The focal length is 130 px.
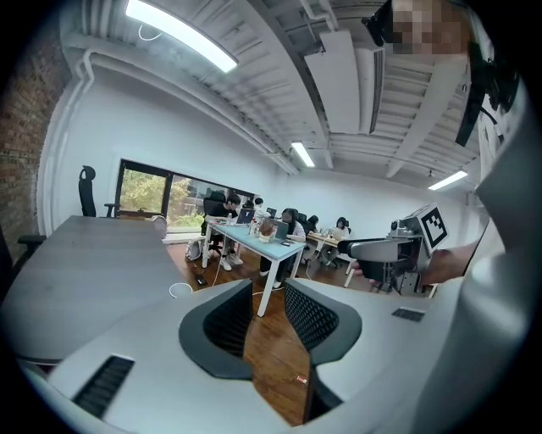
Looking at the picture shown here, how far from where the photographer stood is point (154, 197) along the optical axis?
1818mm

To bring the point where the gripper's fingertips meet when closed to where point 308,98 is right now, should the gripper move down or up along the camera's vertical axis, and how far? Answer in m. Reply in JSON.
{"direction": "up", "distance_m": 1.585}

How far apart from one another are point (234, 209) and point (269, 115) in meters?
2.071

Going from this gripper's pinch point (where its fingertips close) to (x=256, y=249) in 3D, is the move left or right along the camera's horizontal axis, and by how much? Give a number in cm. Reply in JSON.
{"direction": "left", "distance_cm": 11.9}

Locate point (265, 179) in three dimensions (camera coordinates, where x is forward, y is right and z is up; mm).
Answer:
(4115, -86, 1154)

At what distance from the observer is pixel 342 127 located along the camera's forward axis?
165.1 centimetres

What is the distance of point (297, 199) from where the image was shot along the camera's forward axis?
421.0 cm

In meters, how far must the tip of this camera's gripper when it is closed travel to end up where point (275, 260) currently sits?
1.011

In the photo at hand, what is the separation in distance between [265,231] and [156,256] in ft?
3.074

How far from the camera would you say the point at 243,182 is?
3385mm

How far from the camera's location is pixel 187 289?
34.9 cm

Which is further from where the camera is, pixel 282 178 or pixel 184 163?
pixel 282 178

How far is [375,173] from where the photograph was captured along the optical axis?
9.953 feet

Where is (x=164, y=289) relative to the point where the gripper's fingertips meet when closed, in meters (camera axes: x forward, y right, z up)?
(0.265, -0.412, -0.241)

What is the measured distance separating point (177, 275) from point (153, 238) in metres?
0.462

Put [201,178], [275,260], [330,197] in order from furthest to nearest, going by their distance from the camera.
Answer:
[330,197]
[201,178]
[275,260]

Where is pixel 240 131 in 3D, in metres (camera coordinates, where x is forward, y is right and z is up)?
(2.142, -0.528, 1.559)

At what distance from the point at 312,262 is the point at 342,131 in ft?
9.335

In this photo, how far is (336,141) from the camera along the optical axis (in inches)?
103.02

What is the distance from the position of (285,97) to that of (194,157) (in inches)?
76.90

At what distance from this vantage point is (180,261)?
1.650 m

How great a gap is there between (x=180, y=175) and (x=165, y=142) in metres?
0.656

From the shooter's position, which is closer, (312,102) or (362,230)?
(312,102)

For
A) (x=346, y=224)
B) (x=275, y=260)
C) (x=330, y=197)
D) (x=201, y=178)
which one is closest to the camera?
(x=275, y=260)

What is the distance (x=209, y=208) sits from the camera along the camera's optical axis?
2.151m

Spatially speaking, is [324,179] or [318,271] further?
[324,179]

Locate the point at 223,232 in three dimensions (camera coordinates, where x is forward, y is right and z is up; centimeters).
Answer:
(146.2, -53.4, -21.9)
